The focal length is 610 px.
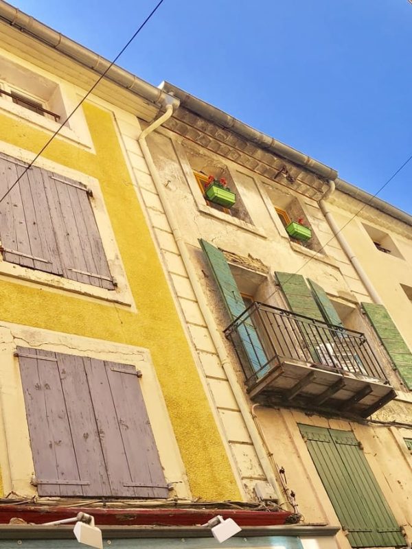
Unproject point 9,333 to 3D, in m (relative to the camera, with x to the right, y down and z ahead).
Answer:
(-1.76, 0.52, 5.49)

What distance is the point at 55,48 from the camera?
949 centimetres

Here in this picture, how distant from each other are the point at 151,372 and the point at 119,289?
1109 millimetres

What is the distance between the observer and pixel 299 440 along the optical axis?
288 inches

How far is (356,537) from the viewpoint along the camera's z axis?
22.2 feet

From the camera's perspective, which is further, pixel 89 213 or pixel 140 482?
pixel 89 213

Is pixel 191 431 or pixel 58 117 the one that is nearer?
pixel 191 431

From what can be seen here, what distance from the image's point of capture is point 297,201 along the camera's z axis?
12469mm

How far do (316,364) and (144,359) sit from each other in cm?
222

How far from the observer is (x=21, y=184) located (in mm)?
7152

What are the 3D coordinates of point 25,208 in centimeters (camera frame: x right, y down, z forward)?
(-203, -74, 689)

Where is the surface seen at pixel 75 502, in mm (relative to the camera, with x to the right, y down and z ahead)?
(-990, 1737, 4676)

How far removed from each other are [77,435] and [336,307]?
21.5 feet

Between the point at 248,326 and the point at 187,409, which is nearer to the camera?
the point at 187,409

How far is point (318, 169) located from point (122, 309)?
7498 millimetres

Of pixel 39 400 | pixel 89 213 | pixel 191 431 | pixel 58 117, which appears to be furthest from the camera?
pixel 58 117

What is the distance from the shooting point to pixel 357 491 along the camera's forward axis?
7.30 m

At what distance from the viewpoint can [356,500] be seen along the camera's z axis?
717cm

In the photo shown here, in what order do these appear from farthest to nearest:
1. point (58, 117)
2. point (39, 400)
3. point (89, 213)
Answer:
1. point (58, 117)
2. point (89, 213)
3. point (39, 400)

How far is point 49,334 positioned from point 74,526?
205cm

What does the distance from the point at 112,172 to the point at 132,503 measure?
500 centimetres

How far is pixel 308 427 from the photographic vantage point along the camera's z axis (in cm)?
763

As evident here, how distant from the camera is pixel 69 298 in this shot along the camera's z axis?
6.29 m
